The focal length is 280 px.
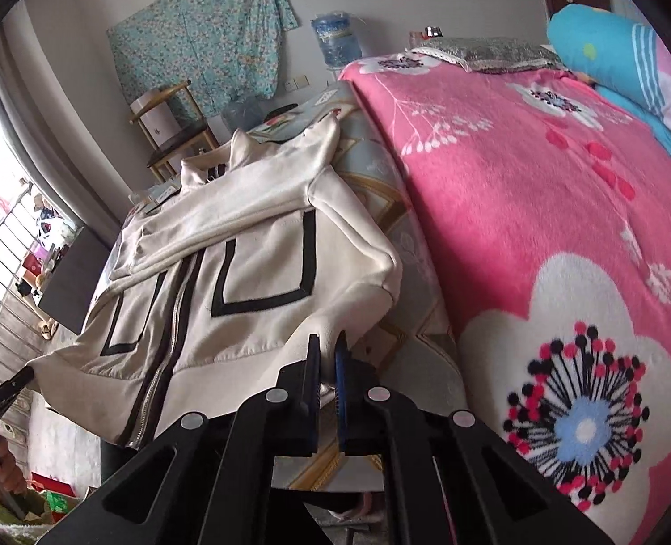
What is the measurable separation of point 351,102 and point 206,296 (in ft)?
1.48

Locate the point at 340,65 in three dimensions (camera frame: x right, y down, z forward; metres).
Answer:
(0.047, -1.358, 1.432)

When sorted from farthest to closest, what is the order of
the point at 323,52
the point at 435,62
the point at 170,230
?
the point at 323,52, the point at 435,62, the point at 170,230

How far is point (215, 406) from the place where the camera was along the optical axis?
20.0cm

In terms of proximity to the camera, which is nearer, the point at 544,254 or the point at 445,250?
the point at 544,254

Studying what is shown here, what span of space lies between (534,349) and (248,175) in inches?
17.00

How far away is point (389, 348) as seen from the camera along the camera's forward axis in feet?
0.63

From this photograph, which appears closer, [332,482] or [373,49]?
[332,482]

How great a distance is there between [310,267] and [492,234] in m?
0.17

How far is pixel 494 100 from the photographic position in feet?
1.19

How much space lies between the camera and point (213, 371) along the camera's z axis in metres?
0.22

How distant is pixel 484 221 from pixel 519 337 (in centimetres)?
11.0

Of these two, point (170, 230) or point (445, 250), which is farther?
point (170, 230)

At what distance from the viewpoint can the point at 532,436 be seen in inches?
5.00

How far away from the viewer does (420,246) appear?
0.808ft

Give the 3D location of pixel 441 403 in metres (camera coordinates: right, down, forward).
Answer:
(0.071, 0.087, 0.158)

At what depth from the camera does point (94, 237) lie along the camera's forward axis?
1.15 m

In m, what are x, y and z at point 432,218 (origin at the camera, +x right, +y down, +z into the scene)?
(0.100, -0.056, 0.269)

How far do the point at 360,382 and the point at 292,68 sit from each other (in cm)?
210.5

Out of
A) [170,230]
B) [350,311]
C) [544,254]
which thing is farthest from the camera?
[170,230]

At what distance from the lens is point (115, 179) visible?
130.4cm

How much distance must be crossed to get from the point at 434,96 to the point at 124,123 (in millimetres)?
2035

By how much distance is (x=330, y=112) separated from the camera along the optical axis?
485mm
